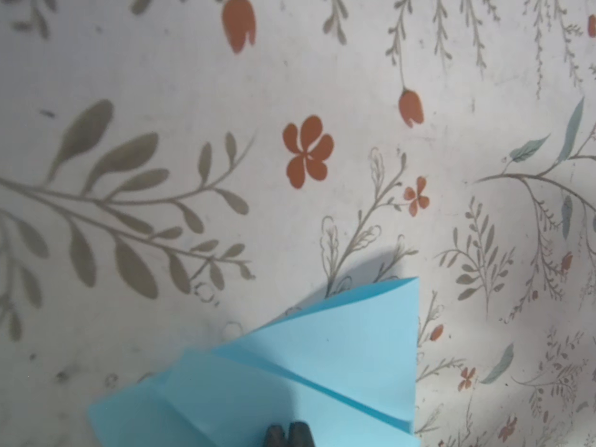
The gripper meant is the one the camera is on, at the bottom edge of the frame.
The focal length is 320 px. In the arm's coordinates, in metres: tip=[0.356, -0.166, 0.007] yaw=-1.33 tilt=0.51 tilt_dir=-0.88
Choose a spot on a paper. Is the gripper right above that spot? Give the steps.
Paper: pixel (325, 369)
Spot straight below the gripper: (275, 424)
Offset right in the image ≈ 0.017 m
Offset up in the image ≈ 0.014 m
Image right, in the arm's axes = (cos(yaw), sin(yaw)) = (cos(-1.33), sin(-1.33)) = (0.238, -0.971)
Image up, in the arm's axes = (-sin(yaw), cos(yaw)) = (0.971, 0.238)
Move = offset right × image right + offset up × image up = 0.017 × (0.238, -0.971) + 0.014 × (0.971, 0.238) = (0.018, -0.013) m
New position = tip + move = (0.356, -0.166) + (0.018, -0.013) = (0.374, -0.179) m
Distance to move = √(0.018² + (-0.013)²) = 0.022 m
Lined up (within 0.02 m)? 0.022 ≥ 0.02, so no
